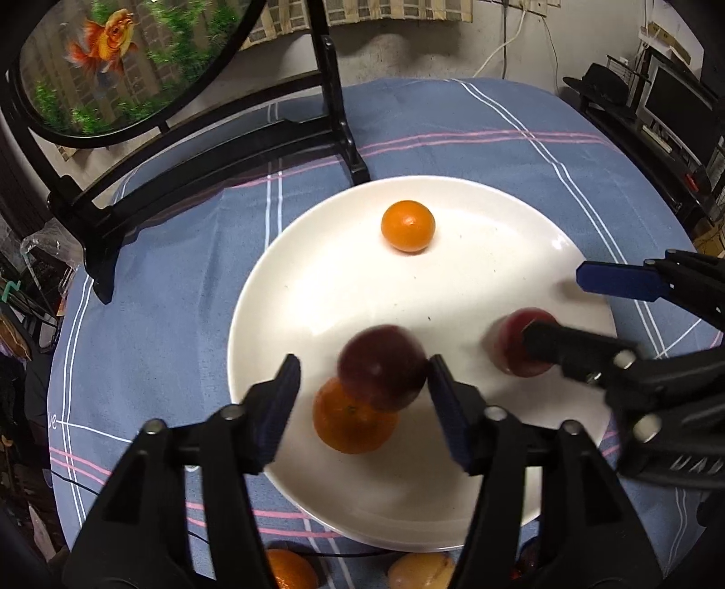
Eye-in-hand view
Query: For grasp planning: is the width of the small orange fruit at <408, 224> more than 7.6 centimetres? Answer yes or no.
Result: No
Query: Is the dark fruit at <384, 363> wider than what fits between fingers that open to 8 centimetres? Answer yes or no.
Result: No
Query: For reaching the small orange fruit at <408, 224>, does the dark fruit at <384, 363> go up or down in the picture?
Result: Up
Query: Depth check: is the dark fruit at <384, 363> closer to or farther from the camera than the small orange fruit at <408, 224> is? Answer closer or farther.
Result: Closer
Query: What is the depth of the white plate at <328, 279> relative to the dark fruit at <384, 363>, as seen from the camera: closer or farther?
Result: Farther
